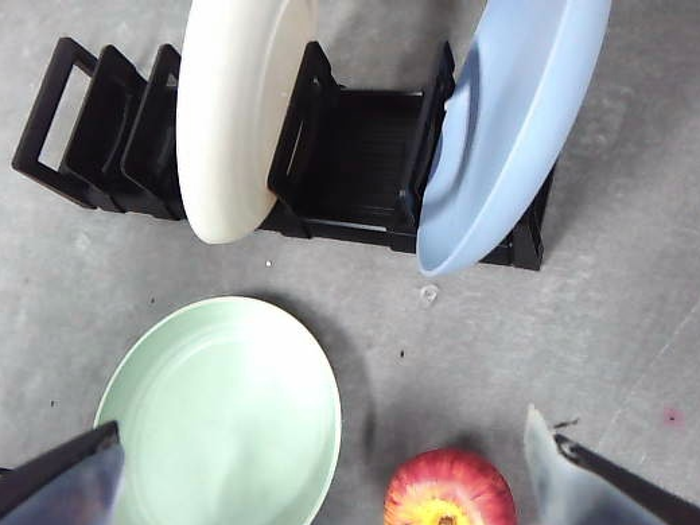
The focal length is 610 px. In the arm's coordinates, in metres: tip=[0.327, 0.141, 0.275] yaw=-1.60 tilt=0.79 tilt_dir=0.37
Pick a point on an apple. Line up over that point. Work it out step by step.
Apple: pixel (448, 501)
Spot straight below the gripper: (467, 497)
Gap right in the image ~ -0.010 m
Gap up in the image ~ -0.001 m
Image right, in the arm's axes = (cos(yaw), sin(yaw)) = (cos(-1.60), sin(-1.60)) = (-0.029, -1.000)
Image up, in the arm's axes = (-sin(yaw), cos(yaw)) = (1.000, -0.029)
Move = gap right * image right + gap up * image up = -0.010 * (-0.029, -1.000) + (-0.001) * (1.000, -0.029) = (-0.001, 0.010) m
New position = tip + move = (0.327, 0.141) + (-0.001, 0.010) = (0.326, 0.151) m
Length of the move = sqrt((-0.001)**2 + 0.010**2) = 0.010 m
Lined up before the move (within 0.02 m)? 0.010 < 0.02, so yes
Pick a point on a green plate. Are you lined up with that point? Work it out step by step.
Green plate: pixel (221, 400)
Spot straight below the gripper: (467, 497)
Gap right in the image ~ -0.184 m
Gap up in the image ~ 0.076 m
Image right, in the arm's axes = (cos(yaw), sin(yaw)) = (cos(-1.60), sin(-1.60)) = (-0.029, -1.000)
Image up, in the arm's axes = (-sin(yaw), cos(yaw)) = (1.000, -0.029)
Move = gap right * image right + gap up * image up = -0.184 * (-0.029, -1.000) + 0.076 * (1.000, -0.029) = (0.081, 0.182) m
New position = tip + move = (0.327, 0.141) + (0.081, 0.182) = (0.408, 0.323) m
Length of the move = sqrt(0.081**2 + 0.182**2) = 0.199 m
Lined up (within 0.02 m)? 0.199 >= 0.02, so no
